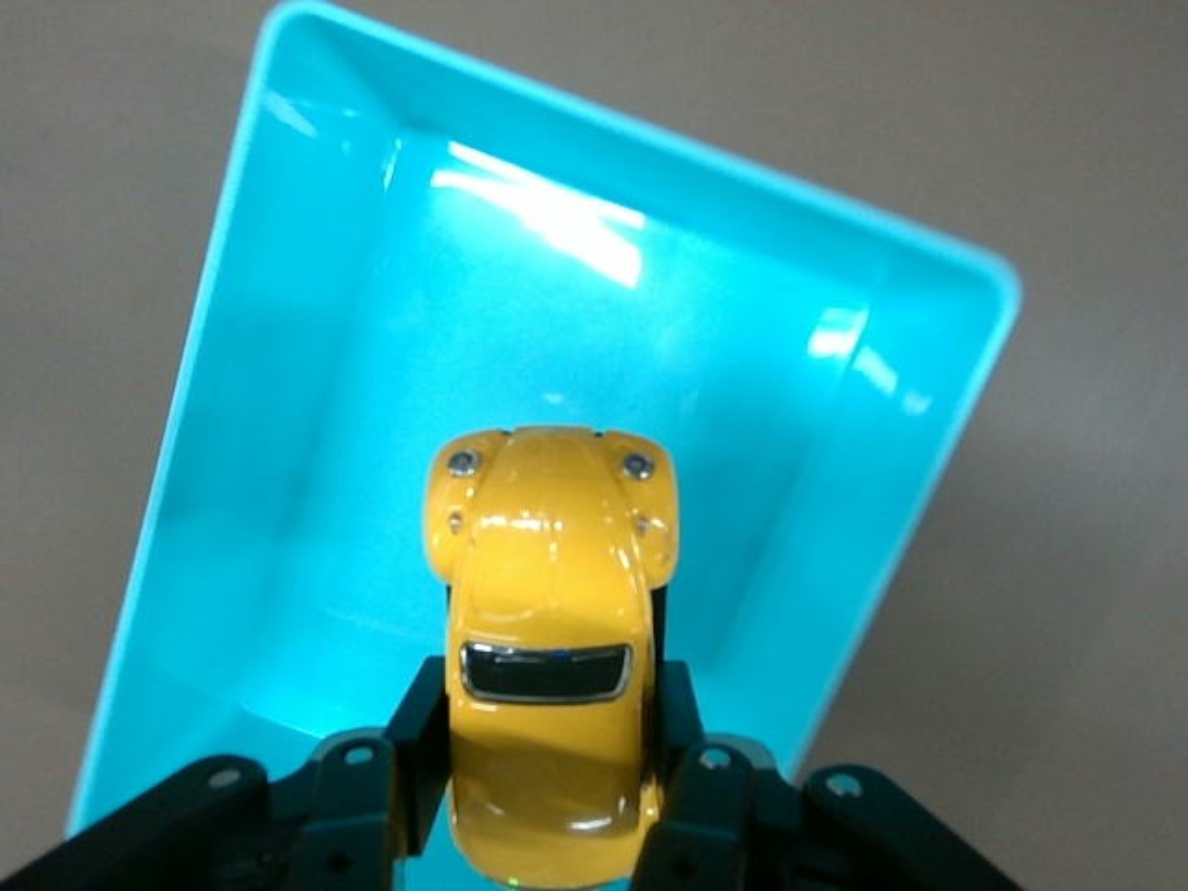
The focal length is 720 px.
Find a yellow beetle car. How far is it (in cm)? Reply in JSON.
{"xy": [550, 520], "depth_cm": 12.5}
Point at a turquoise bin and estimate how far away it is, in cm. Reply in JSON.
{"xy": [455, 249], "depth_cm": 32.1}
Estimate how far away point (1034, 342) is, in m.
0.319
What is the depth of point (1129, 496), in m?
0.331
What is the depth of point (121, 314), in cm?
33.0
